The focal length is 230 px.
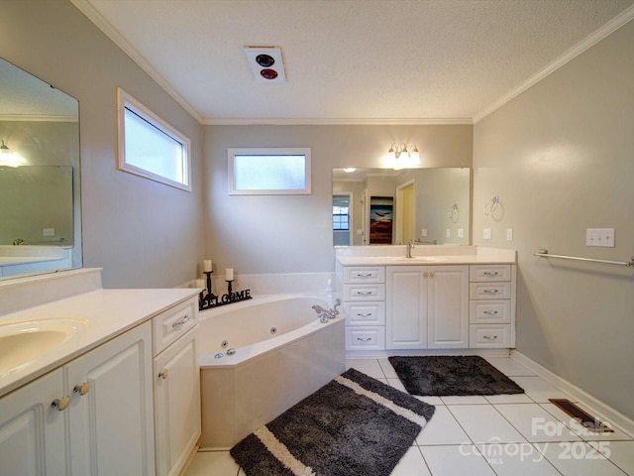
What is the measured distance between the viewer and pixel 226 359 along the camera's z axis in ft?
4.23

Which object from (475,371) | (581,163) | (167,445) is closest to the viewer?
(167,445)

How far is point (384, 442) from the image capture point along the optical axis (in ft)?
4.20

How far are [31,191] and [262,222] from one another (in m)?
1.69

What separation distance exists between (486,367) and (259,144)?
3011mm

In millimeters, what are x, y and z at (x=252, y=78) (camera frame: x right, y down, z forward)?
(-512, -1256, 1840)

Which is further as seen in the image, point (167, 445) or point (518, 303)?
point (518, 303)

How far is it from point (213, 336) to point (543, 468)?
2222mm

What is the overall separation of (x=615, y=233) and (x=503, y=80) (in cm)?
137

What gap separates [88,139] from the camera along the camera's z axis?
4.17ft

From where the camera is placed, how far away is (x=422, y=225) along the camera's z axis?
8.60 feet

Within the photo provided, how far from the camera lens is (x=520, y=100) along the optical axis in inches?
77.9

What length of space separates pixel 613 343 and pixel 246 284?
9.27 feet

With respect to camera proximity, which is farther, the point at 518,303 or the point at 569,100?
the point at 518,303

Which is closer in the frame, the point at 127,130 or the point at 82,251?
the point at 82,251

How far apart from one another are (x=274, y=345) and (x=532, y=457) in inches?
58.3

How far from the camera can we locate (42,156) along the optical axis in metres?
1.06

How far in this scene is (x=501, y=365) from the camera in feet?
6.58

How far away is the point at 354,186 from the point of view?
261 centimetres

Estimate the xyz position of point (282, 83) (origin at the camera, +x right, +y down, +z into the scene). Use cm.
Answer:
(-28, -125, 190)

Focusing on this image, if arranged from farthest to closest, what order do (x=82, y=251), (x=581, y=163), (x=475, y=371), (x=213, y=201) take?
(x=213, y=201), (x=475, y=371), (x=581, y=163), (x=82, y=251)

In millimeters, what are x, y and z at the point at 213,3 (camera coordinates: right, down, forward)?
(-552, -1249, 1242)

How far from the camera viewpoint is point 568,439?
1.31 metres
